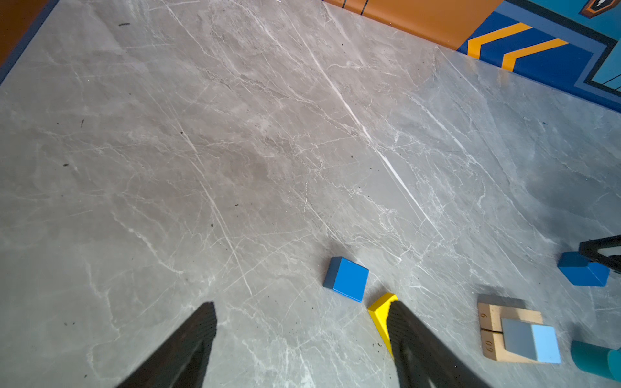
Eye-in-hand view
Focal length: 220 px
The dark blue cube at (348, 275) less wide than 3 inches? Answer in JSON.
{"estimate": true}

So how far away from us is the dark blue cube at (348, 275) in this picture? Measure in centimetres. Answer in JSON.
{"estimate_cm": 20.4}

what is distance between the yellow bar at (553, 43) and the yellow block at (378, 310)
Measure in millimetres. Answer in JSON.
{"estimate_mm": 552}

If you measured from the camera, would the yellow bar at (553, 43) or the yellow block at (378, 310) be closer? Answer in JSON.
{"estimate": "yellow block"}

